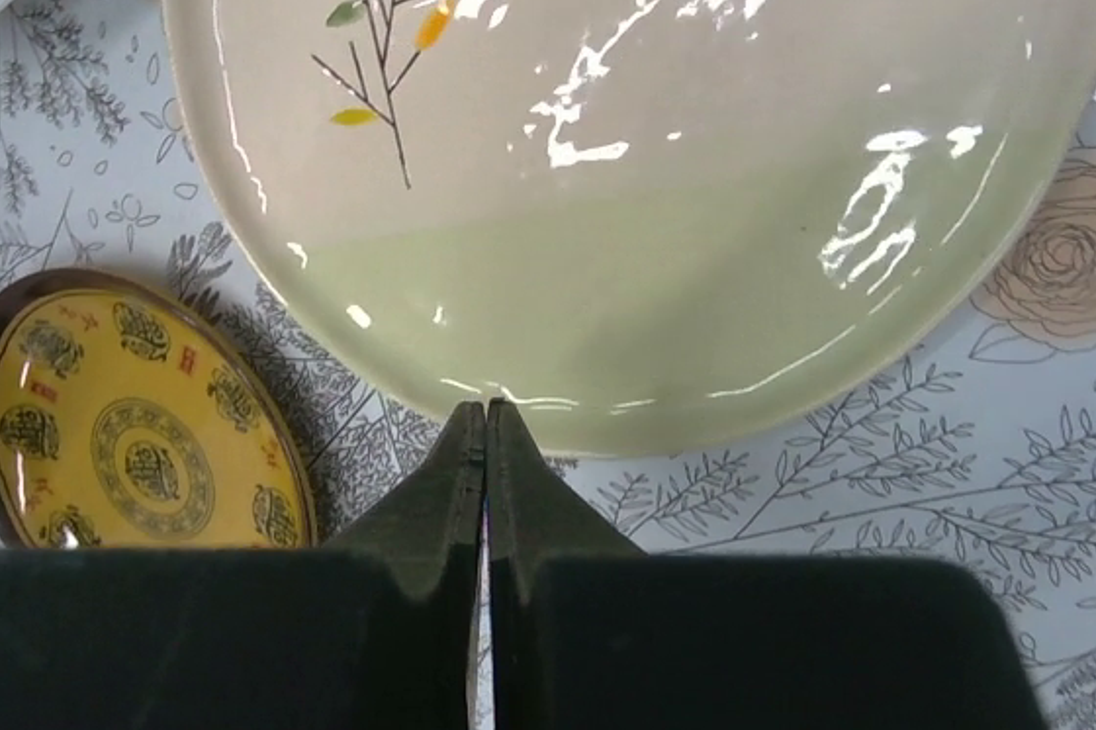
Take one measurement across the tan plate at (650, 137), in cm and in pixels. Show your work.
True size ≈ 20.4 cm
Opposite edges: (196, 150), (1065, 150)
Apparent size = 1065 − 196 = 869 px
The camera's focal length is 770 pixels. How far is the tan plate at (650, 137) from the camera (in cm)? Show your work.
Depth = focal length × true size ÷ apparent size = 770 × 20.4 ÷ 869 = 18.1 cm
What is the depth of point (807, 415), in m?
0.187
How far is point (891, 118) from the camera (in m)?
0.159
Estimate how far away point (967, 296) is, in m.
0.157
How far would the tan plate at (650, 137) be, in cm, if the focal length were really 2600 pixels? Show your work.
Depth = focal length × true size ÷ apparent size = 2600 × 20.4 ÷ 869 = 61.0 cm
